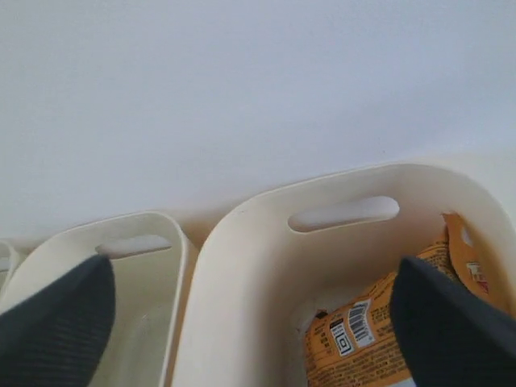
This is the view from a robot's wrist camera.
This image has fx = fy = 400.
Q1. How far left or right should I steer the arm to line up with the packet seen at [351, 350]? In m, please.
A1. 0.062 to the right

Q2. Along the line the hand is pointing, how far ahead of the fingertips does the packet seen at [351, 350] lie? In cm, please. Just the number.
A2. 9.8

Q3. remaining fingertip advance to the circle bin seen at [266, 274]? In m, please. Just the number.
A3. 0.155

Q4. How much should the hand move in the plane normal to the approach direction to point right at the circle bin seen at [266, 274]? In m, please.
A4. 0.010 to the right / 0.103 down

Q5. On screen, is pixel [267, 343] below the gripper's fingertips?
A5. yes

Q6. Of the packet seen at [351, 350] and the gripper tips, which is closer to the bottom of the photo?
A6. the packet seen at [351, 350]

